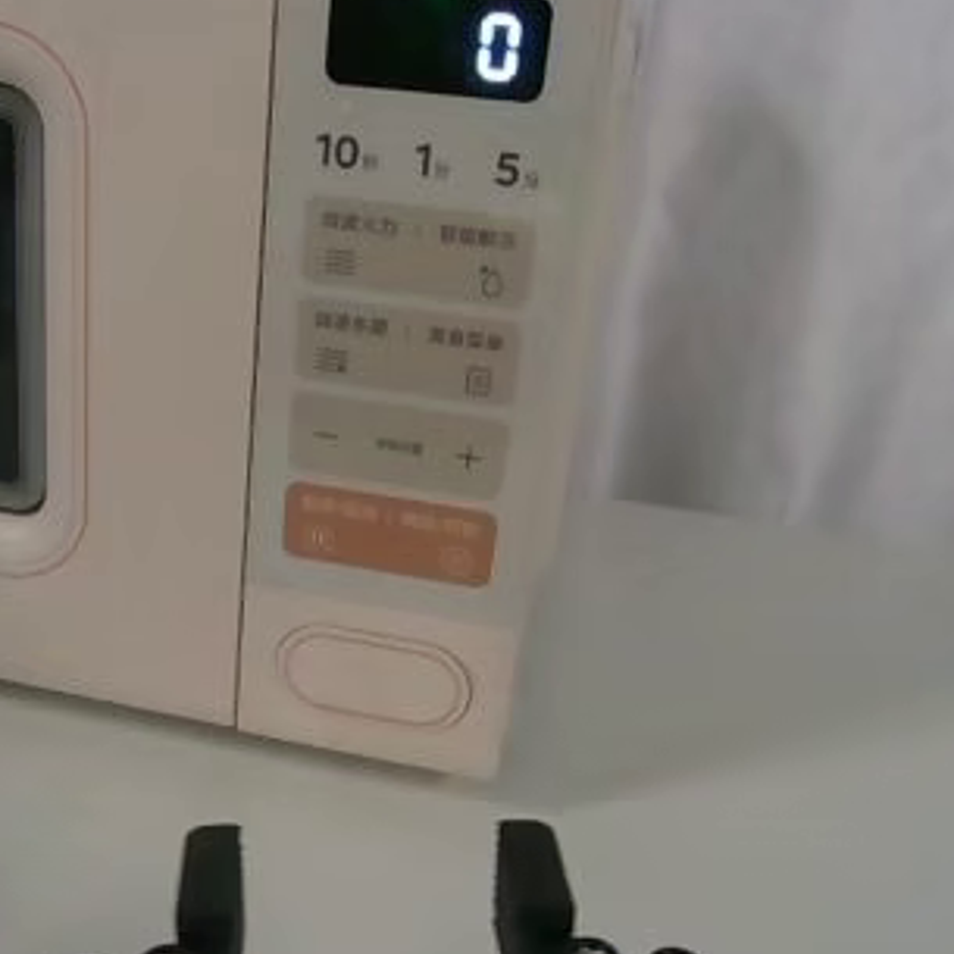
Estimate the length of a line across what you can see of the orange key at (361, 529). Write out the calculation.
True size ~ 5.8 cm
Edge pixels: (285, 518), (492, 550)
Size in pixels = sqrt((492 - 285)**2 + (550 - 518)**2) = 209 px
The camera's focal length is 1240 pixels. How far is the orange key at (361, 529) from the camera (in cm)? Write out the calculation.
Distance = focal length * true size / size in pixels = 1240 * 5.8 / 209 = 34.4 cm
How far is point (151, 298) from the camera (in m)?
0.334
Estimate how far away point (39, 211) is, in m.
0.335
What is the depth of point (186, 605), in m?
0.366
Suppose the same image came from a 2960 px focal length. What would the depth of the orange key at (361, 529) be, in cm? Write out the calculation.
Distance = focal length * true size / size in pixels = 2960 * 5.8 / 209 = 82.1 cm
